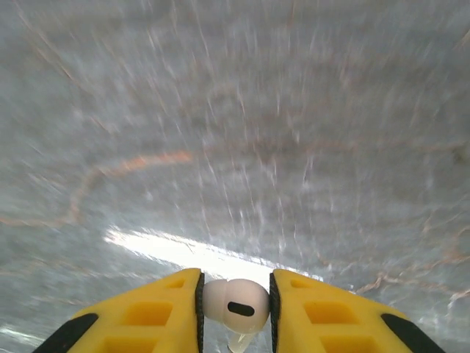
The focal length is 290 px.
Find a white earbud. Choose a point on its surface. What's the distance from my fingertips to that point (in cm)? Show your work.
Where the fingertips would meet: at (239, 282), depth ~ 9.3 cm
White earbud: at (237, 303), depth ~ 8.3 cm
Forward = object depth - fingertip depth = 8.3 - 9.3 = -1.0 cm
Right of the fingertips ~ 0.0 cm
Down from the fingertips ~ 0.2 cm
Straight-line distance = sqrt(forward**2 + right**2 + down**2) = sqrt((-1.0)**2 + 0.0**2 + 0.2**2) = 1.0 cm
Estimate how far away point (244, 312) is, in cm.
8.3
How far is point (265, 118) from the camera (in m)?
0.194
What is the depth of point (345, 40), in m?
0.184
